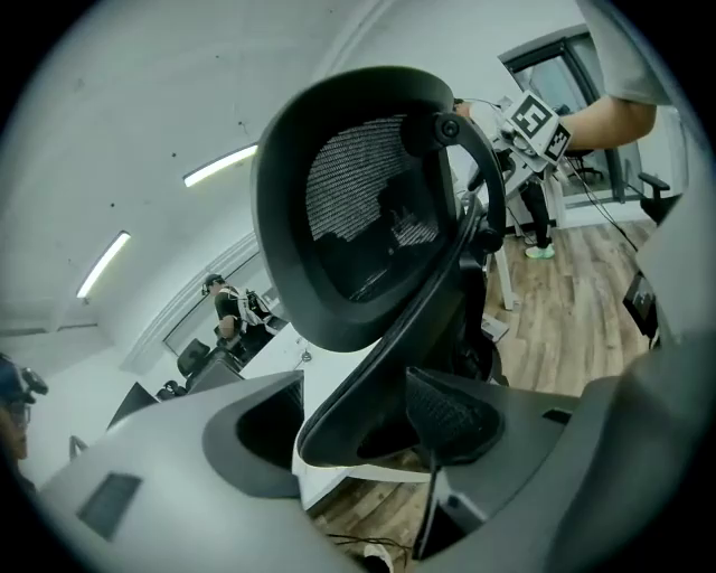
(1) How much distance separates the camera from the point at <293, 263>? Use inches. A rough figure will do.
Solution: 4
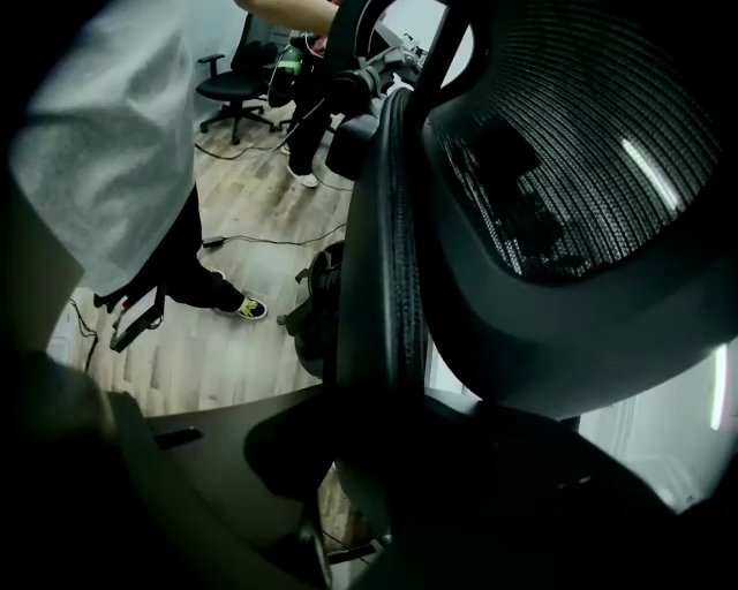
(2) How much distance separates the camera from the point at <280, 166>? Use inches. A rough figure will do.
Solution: 43
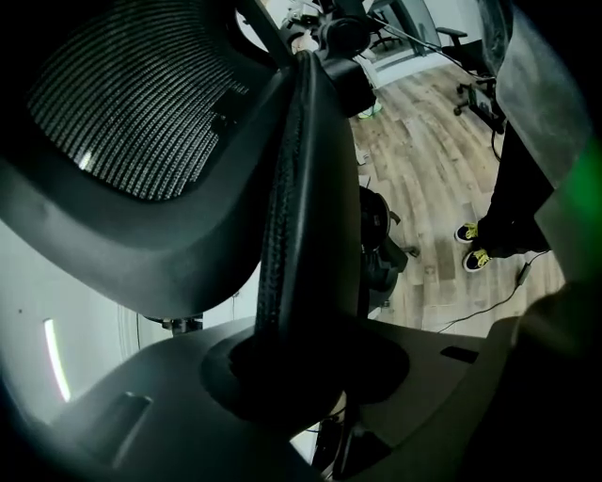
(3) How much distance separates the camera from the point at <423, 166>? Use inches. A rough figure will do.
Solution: 30
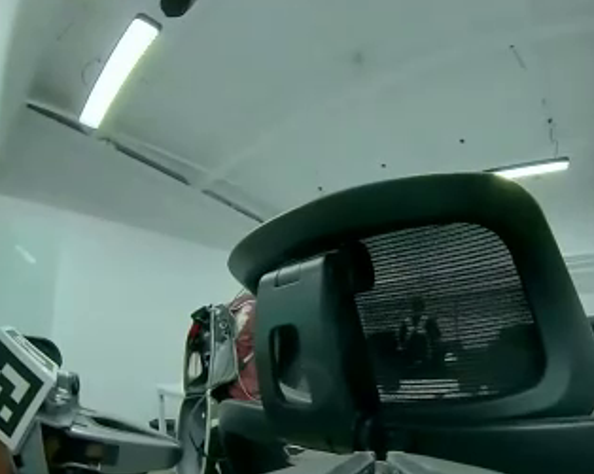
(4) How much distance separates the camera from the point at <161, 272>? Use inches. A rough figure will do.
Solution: 143
